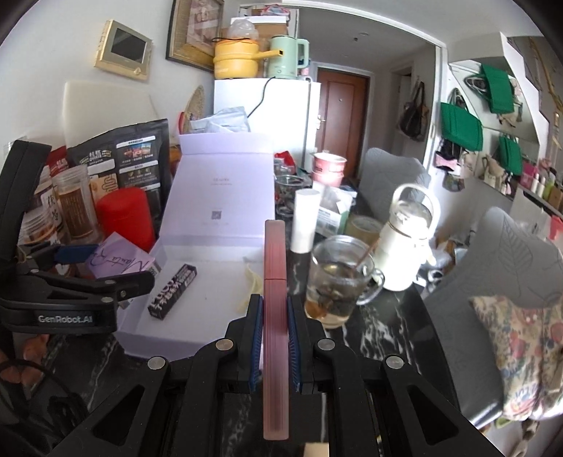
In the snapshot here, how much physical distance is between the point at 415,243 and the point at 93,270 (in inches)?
17.10

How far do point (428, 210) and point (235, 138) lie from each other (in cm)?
42.3

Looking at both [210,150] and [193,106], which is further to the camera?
[193,106]

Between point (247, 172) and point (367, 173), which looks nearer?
point (247, 172)

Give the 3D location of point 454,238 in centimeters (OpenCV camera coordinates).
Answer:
(151.6, 6.2, 153.3)

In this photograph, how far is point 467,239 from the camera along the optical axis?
56.17 inches

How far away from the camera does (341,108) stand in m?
3.369

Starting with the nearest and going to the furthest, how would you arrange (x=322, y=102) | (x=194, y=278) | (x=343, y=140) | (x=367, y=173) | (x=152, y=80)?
(x=194, y=278), (x=152, y=80), (x=367, y=173), (x=322, y=102), (x=343, y=140)

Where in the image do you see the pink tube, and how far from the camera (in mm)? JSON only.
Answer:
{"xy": [274, 284], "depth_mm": 120}

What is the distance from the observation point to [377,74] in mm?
2760

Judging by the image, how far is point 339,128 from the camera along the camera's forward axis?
354.3 centimetres

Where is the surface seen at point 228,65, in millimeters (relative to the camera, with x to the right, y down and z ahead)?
(-236, -764, 820)

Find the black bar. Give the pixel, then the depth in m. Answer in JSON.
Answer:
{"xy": [172, 291], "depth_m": 0.312}

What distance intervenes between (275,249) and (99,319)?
0.113 meters

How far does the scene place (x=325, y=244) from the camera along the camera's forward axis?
310 millimetres

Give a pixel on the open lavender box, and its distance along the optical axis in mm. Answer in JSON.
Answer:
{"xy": [192, 313], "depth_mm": 302}

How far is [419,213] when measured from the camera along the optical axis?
1.076ft

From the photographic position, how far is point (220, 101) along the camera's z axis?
932mm

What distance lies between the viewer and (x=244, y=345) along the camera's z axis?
0.073 metres

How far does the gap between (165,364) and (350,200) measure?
50.3 cm
